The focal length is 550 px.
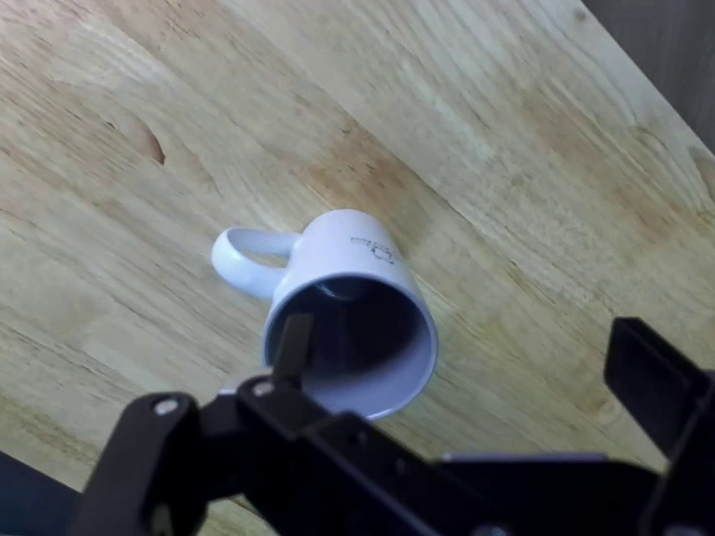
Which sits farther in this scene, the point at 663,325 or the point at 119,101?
the point at 663,325

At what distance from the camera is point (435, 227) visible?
37.5cm

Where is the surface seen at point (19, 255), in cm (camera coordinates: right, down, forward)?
(-22.9, -0.8, 37.2)

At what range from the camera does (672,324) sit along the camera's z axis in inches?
16.20

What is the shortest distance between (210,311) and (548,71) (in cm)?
27.7

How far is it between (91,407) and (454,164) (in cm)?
32.7

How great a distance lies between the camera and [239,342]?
0.40m

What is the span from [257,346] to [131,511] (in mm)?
328

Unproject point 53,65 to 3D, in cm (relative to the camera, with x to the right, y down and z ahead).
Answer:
(-18.0, -12.1, 32.7)

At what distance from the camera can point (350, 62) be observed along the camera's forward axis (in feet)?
1.09

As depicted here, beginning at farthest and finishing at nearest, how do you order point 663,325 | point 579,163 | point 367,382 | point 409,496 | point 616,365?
1. point 663,325
2. point 579,163
3. point 367,382
4. point 616,365
5. point 409,496

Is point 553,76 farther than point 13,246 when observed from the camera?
No

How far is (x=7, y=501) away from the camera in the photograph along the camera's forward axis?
75.2 cm

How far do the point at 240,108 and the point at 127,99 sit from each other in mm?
68

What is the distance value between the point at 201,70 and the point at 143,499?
11.73 inches

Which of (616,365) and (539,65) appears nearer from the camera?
(616,365)

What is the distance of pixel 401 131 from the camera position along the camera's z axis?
0.35 metres

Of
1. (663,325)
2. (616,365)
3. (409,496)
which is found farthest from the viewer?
(663,325)

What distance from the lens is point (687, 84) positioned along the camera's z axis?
102.9cm

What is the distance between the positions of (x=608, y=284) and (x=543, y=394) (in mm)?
102

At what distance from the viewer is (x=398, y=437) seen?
445mm

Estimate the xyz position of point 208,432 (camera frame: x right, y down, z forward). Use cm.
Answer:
(-3.0, 3.3, 10.9)

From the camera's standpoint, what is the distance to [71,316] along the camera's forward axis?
1.282 feet
